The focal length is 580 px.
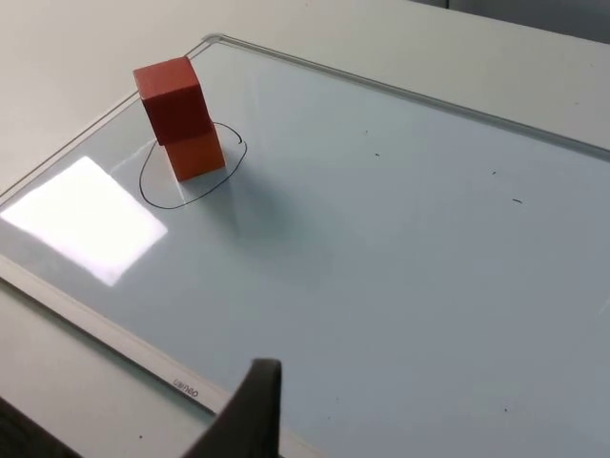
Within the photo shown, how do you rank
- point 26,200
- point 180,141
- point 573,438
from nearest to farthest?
point 573,438 → point 180,141 → point 26,200

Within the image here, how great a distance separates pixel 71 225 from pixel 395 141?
317 millimetres

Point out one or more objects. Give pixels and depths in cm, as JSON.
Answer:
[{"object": "red cube", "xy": [171, 97], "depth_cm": 48.4}]

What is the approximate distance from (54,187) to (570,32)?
653 millimetres

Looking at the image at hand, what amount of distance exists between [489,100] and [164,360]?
425 mm

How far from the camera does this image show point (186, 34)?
2.490ft

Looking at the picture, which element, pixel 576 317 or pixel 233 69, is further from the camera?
pixel 233 69

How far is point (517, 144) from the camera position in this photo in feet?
1.848

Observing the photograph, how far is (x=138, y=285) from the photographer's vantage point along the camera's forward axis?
481mm

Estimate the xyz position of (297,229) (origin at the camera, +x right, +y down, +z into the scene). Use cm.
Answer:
(-0.5, -1.4, 50.8)

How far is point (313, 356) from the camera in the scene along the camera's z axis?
1.389 ft

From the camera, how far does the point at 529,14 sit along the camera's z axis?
2.531 ft

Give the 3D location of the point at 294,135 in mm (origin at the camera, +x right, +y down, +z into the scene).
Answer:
(-10, -113, 596)

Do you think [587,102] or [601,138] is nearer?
[601,138]

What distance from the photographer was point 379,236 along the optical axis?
1.625 ft

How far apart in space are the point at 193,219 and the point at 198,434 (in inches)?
7.99

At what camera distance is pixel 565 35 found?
0.695m

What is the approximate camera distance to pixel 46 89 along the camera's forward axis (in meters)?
0.696
